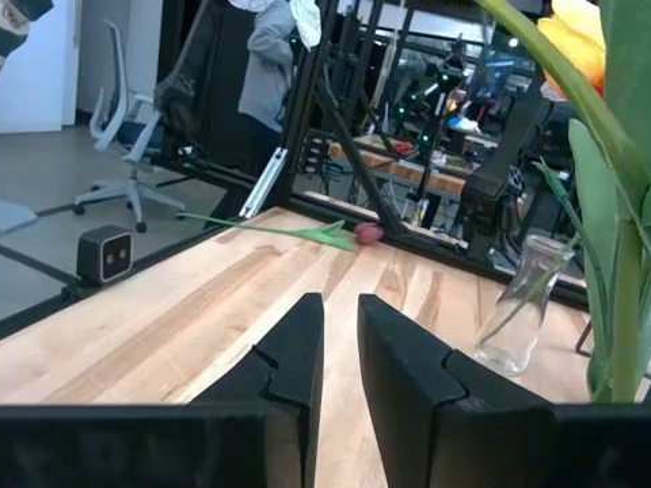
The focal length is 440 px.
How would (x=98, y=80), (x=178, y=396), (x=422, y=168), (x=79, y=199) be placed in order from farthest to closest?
(x=98, y=80) > (x=79, y=199) > (x=422, y=168) > (x=178, y=396)

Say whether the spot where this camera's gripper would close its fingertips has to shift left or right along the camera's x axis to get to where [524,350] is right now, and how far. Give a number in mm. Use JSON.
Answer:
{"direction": "right", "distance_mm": 207}

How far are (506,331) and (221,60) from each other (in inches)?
29.34

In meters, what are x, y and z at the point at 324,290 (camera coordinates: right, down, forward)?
(-0.002, 0.058, 0.547)

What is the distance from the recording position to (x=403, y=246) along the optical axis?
77.3 centimetres

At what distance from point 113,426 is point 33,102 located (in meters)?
4.21

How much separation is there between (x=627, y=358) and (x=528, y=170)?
0.64 metres

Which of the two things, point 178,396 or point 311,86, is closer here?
point 178,396

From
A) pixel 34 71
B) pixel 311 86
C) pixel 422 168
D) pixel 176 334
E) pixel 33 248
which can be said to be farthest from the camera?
pixel 34 71

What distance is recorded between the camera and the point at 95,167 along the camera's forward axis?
128.75 inches

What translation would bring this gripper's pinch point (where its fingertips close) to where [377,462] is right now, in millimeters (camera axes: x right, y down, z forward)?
(31, 138, 205)

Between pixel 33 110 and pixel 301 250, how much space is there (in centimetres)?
374.0

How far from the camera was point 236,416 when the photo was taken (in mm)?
33

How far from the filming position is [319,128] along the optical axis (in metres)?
0.80

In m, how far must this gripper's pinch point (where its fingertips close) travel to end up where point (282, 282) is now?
0.44

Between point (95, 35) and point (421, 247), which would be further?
point (95, 35)

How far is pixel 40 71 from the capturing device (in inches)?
130.37

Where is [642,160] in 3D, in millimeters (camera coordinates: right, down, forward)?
(69, -18, 98)

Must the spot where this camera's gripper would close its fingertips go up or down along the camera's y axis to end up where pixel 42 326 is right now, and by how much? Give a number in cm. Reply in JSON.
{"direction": "down", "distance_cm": 4.9}

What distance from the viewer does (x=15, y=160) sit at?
2982 mm

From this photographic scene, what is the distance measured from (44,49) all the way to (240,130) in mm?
3339

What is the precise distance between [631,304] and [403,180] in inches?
65.38

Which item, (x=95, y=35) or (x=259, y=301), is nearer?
(x=259, y=301)

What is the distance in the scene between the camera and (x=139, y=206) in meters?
2.66

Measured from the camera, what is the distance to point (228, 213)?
0.78 m

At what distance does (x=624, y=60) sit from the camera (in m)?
0.10

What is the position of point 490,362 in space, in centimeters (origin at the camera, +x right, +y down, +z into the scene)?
(18.1, 13.1, 49.1)
